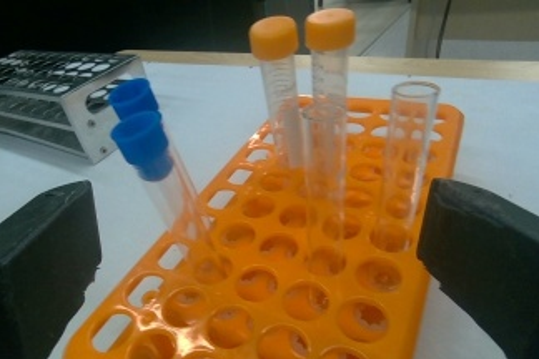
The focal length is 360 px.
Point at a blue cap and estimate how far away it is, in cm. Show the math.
Location: (138, 135)
Endpoints: (133, 114), (151, 180)
Size in the image = sqrt((151 - 133)^2 + (180 - 114)^2) = 68 px
True size ≈ 2.3 cm
Depth = focal length * true size / size in the image = 360 * 2.3 / 68 = 12.2 cm
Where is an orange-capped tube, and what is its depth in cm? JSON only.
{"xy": [273, 30], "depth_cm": 15.6}
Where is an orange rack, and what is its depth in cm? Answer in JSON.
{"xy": [278, 328], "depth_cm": 13.7}
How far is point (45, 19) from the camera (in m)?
0.759
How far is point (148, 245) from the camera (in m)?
0.258
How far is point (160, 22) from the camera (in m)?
1.051
